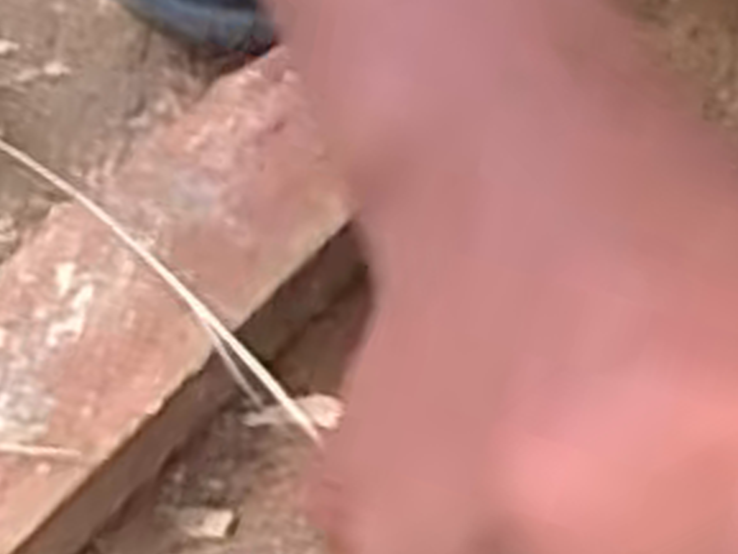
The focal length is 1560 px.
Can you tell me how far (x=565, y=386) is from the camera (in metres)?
0.200

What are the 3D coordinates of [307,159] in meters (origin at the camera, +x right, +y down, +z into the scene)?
(-0.021, -0.042, 0.559)

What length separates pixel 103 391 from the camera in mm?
521

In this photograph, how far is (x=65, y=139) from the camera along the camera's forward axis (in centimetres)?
62.3

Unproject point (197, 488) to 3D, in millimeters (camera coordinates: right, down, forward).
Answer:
(-59, 73, 543)

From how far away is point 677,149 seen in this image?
0.779 feet

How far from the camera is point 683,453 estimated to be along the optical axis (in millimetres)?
185

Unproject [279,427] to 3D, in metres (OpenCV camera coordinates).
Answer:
(-0.031, 0.053, 0.547)

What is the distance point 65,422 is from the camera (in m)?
0.516

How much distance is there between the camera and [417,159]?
0.815ft

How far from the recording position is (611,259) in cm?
21.6

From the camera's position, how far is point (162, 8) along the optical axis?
0.602 meters
